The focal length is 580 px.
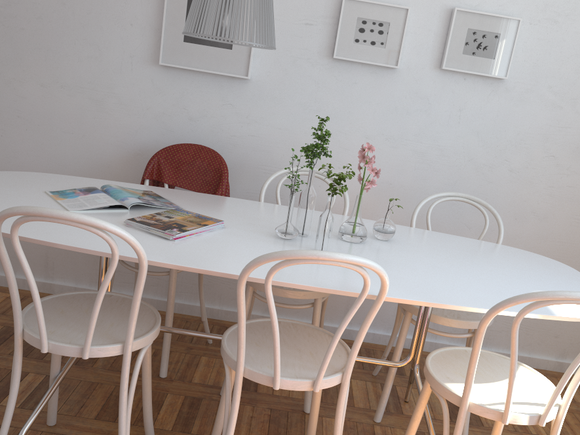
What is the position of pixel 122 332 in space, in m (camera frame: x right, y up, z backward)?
(-0.49, -0.34, -1.69)

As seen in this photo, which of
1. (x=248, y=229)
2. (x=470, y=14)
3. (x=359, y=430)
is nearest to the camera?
(x=248, y=229)

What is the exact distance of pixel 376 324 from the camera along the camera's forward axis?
3.08 m

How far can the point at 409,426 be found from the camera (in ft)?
6.24

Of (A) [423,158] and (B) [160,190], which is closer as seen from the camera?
(B) [160,190]

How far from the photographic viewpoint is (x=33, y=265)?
10.1ft

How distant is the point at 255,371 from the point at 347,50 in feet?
5.56

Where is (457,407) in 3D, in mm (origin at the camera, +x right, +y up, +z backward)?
(746, -850, -2563)

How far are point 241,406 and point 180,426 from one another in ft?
0.92

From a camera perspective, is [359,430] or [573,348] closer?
[359,430]

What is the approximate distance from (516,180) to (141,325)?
200 cm

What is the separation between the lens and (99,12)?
2767 millimetres

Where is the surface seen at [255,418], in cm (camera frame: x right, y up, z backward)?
(-14, -79, -226)

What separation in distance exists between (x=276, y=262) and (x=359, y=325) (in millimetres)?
1509

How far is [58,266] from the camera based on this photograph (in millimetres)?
3071

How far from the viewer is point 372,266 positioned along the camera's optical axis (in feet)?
4.63

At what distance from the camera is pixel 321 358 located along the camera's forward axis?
5.65 feet

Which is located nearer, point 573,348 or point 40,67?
point 40,67

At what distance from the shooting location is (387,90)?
2798 mm

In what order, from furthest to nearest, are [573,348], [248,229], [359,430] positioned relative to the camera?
1. [573,348]
2. [359,430]
3. [248,229]

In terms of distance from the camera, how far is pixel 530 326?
305cm

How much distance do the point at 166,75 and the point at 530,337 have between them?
2310 millimetres

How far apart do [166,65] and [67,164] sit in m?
0.72
